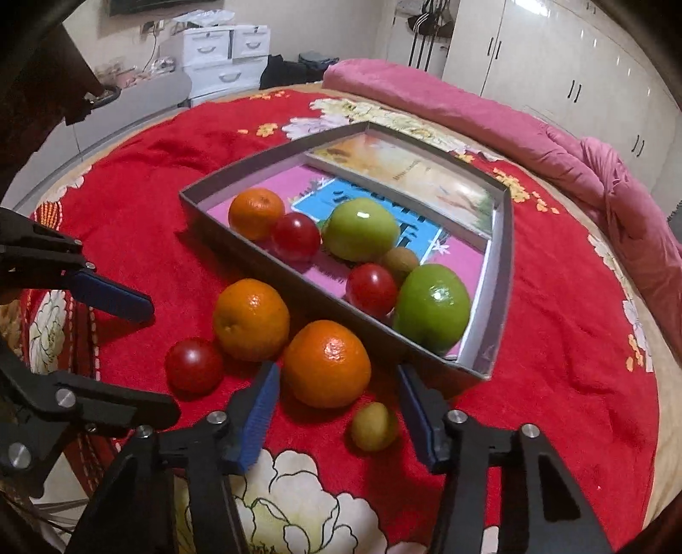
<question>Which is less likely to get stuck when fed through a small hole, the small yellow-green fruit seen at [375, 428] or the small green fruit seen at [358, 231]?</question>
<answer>the small yellow-green fruit</answer>
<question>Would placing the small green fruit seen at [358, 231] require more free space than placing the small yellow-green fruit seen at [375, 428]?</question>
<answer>yes</answer>
